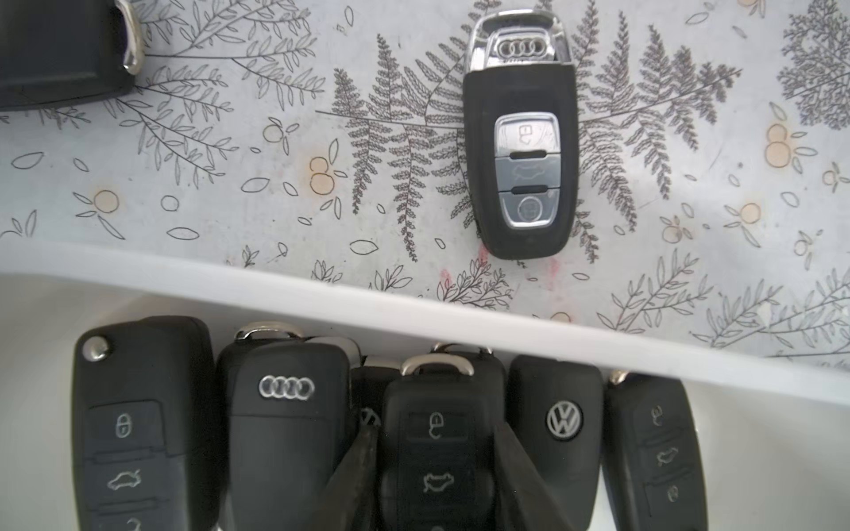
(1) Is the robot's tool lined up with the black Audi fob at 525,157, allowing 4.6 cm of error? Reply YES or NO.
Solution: NO.
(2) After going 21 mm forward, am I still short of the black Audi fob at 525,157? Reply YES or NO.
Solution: YES.
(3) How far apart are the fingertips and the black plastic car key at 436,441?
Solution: 0.017 m.
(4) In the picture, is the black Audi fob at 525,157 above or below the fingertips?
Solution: Above.
